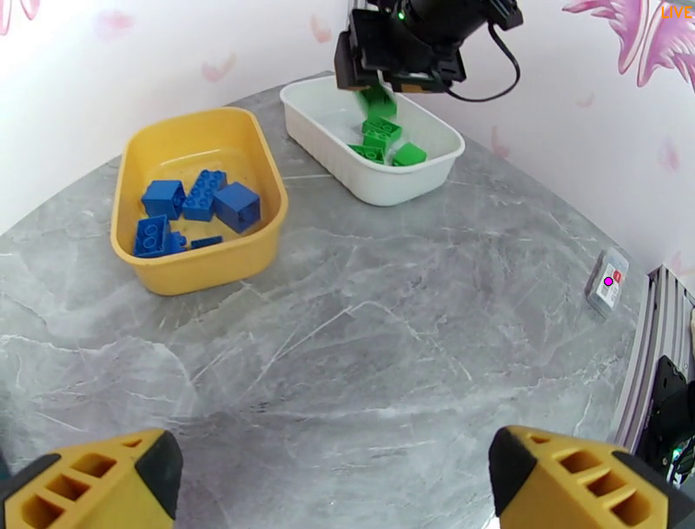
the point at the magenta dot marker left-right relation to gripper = right
